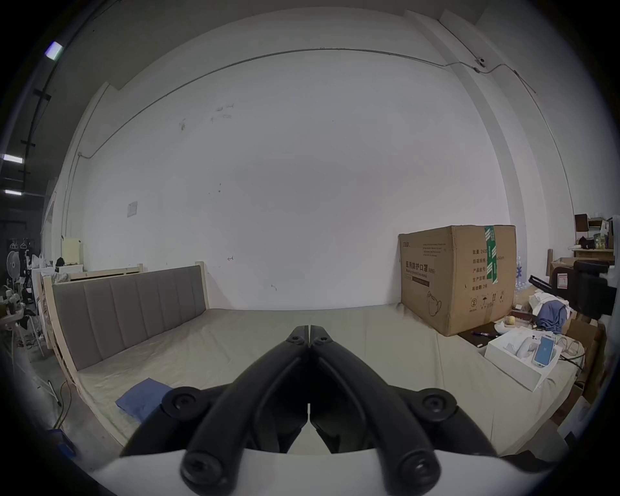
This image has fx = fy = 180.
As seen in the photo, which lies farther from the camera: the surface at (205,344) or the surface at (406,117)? surface at (406,117)
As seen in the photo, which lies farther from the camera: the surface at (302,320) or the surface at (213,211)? surface at (213,211)
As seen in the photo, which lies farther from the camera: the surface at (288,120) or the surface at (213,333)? surface at (288,120)
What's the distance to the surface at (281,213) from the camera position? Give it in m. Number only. 1.29
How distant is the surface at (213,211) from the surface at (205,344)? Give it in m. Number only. 1.01
